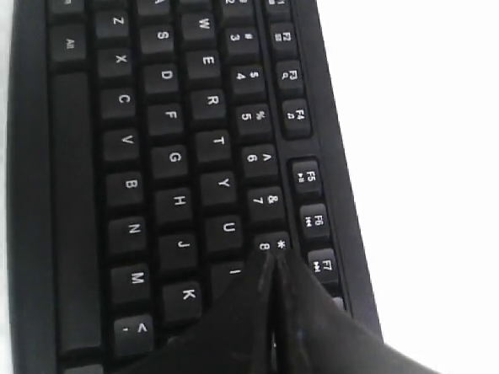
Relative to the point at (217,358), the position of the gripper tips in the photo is higher.
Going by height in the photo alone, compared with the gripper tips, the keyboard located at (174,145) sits higher.
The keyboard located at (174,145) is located 8.8 cm from the end effector's fingertips.
